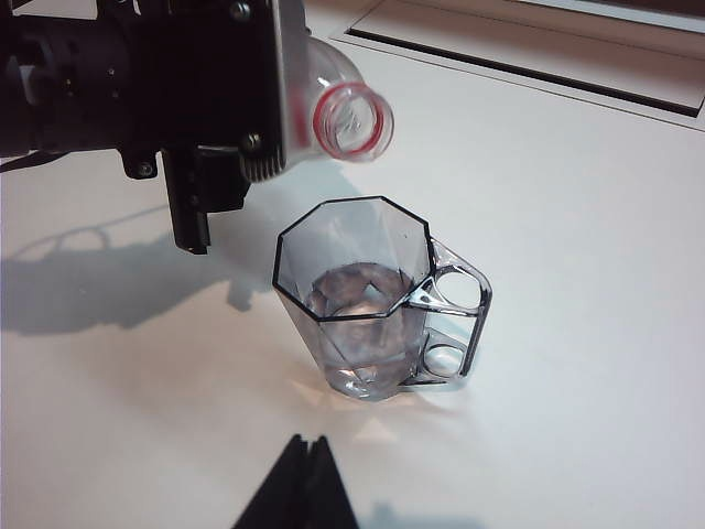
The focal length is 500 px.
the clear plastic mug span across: 9 cm.
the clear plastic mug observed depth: 30 cm.
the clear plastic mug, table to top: 10 cm.
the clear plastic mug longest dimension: 12 cm.
